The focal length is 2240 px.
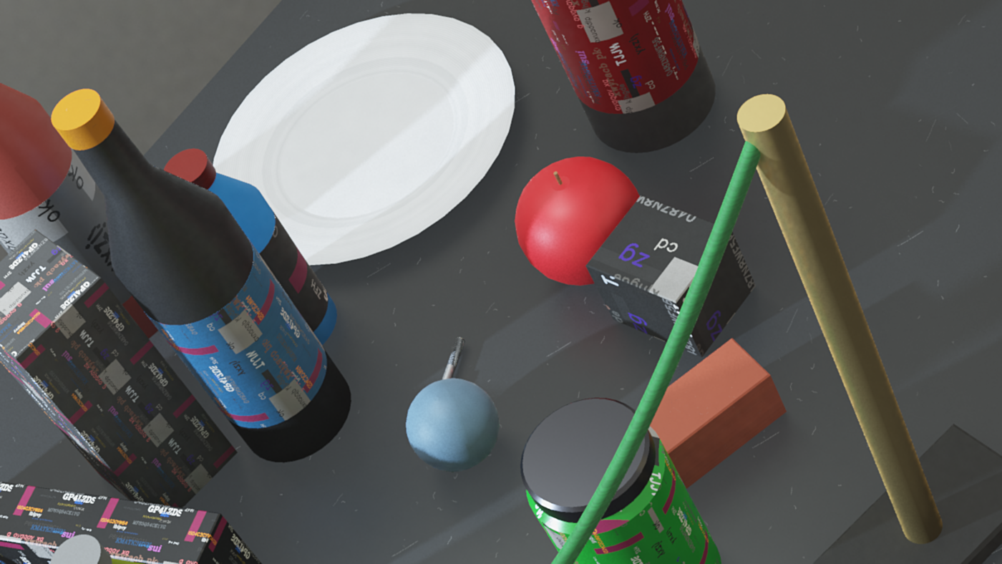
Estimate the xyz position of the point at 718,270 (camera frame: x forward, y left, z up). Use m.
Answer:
(1.345, -0.131, 0.007)

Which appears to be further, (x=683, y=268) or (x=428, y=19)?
(x=428, y=19)

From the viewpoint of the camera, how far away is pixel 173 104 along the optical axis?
206.0 centimetres

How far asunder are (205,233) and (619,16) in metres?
0.298

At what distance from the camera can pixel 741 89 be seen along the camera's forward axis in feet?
4.891

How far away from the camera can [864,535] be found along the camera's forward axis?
1.230 meters

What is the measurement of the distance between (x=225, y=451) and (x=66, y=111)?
0.295 meters

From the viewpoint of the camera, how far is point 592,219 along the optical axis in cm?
137.6

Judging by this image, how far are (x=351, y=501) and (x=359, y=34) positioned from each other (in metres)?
0.404

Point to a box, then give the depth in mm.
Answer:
[664, 271], 1340 mm

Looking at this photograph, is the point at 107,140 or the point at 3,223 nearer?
the point at 107,140

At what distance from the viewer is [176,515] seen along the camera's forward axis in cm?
131.8

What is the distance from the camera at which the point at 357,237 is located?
151.4 cm

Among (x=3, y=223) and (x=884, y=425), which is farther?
(x=3, y=223)

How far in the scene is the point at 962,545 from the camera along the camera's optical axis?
3.953ft

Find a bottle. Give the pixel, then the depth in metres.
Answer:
(209, 293), 1.305 metres

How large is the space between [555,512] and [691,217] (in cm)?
26.6

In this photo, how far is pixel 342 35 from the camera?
1.645 metres

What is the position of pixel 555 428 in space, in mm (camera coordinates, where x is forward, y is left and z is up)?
(1192, -29, -78)
